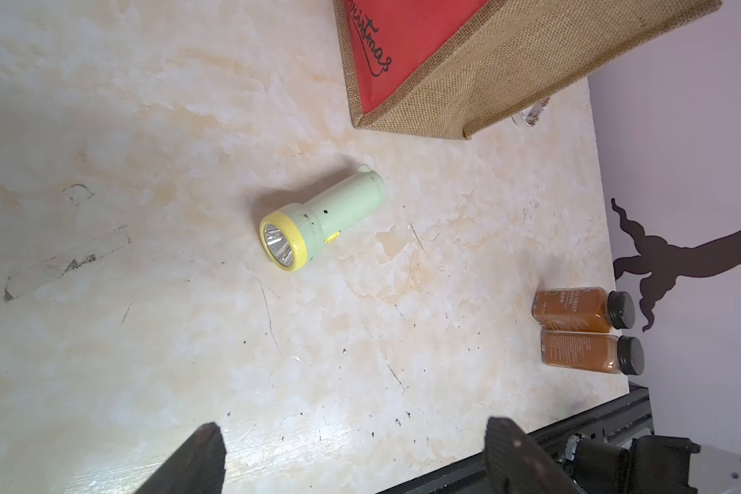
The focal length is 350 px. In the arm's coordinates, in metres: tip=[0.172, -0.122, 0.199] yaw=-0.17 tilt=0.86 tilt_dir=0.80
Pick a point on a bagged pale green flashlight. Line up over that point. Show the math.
Bagged pale green flashlight: pixel (300, 226)
Going straight down, the gripper lands at: (206, 372)
Error right in the picture ~ 0.048 m
Error up in the picture ~ 0.095 m
Picture right, in the arm's axes = (cos(yaw), sin(yaw)) = (cos(-0.17), sin(-0.17)) = (0.986, -0.169)
Picture up, in the arm's axes = (-sin(yaw), cos(yaw)) = (0.169, 0.986)
Move = error right * picture right + error up * picture up = 0.048 * (0.986, -0.169) + 0.095 * (0.169, 0.986) = (0.063, 0.086) m
Target = tip + move = (0.172, -0.122) + (0.063, 0.086) = (0.235, -0.036) m
Distance to move = sqrt(0.063**2 + 0.086**2) = 0.107 m
Lined up before the move (within 0.02 m)? 0.107 >= 0.02, so no
